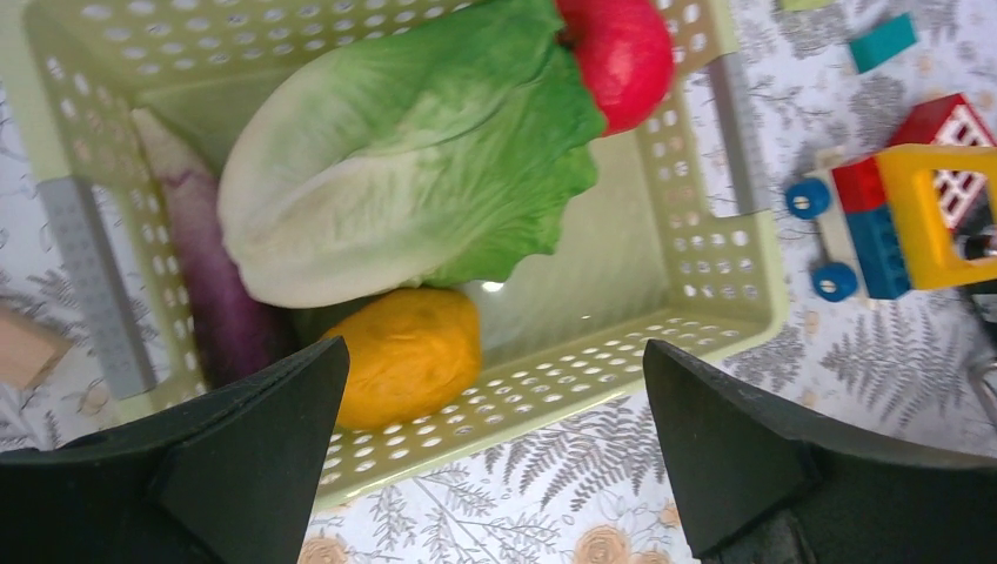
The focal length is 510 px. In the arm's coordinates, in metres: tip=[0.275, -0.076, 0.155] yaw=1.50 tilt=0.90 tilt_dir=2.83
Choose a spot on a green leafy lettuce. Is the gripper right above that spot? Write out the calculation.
Green leafy lettuce: pixel (409, 165)
Going straight down, the gripper lands at: (440, 325)
Gap right in the picture ~ -0.019 m
Gap up in the picture ~ 0.064 m
Picture right, in the arm's axes = (cos(yaw), sin(yaw)) = (cos(1.50), sin(1.50)) = (0.071, 0.997)
Picture up, in the arm's axes = (-sin(yaw), cos(yaw)) = (-0.997, 0.071)
Move = gap right * picture right + gap up * picture up = -0.019 * (0.071, 0.997) + 0.064 * (-0.997, 0.071) = (-0.065, -0.014) m
Target = tip + move = (0.275, -0.076) + (-0.065, -0.014) = (0.210, -0.090) m
Distance to move = sqrt((-0.065)**2 + (-0.014)**2) = 0.066 m
Lined up (within 0.02 m)? 0.066 >= 0.02, so no
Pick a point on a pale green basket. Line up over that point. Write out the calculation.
Pale green basket: pixel (662, 270)
Going straight down, the gripper lands at: (440, 325)
Gap right in the picture ~ 0.156 m
Gap up in the picture ~ 0.027 m
Picture right, in the arm's axes = (cos(yaw), sin(yaw)) = (cos(1.50), sin(1.50)) = (0.071, 0.997)
Picture up, in the arm's axes = (-sin(yaw), cos(yaw)) = (-0.997, 0.071)
Move = gap right * picture right + gap up * picture up = 0.156 * (0.071, 0.997) + 0.027 * (-0.997, 0.071) = (-0.016, 0.157) m
Target = tip + move = (0.275, -0.076) + (-0.016, 0.157) = (0.259, 0.081) m
Distance to move = sqrt((-0.016)**2 + 0.157**2) = 0.158 m
Already lined up (within 0.02 m)? 0.158 >= 0.02, so no
